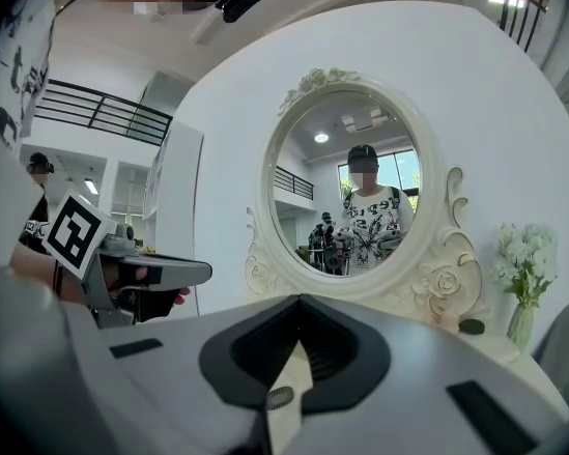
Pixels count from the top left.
Check whether the distance from the camera to the spot at pixel x=294, y=160 exceeds 50 inches. no
Check whether the distance from the camera to the spot at pixel x=303, y=254 exceeds 8 inches. yes
Check whether the distance from the camera to the spot at pixel x=414, y=133 exceeds 17 inches. no
Check whether the distance from the camera to the spot at pixel x=363, y=172 exceeds 33 inches. no
Check whether the distance from the camera to the spot at pixel x=317, y=277 exceeds 20 inches. no
Check whether the distance from the camera to the spot at pixel x=199, y=93 exceeds 30 inches. yes
Give the depth of the spot at pixel x=407, y=203 relative to the camera. 11.0 inches
Please determine how far apart the spot at pixel x=294, y=160 and the spot at pixel x=303, y=254 are. 12.1 inches
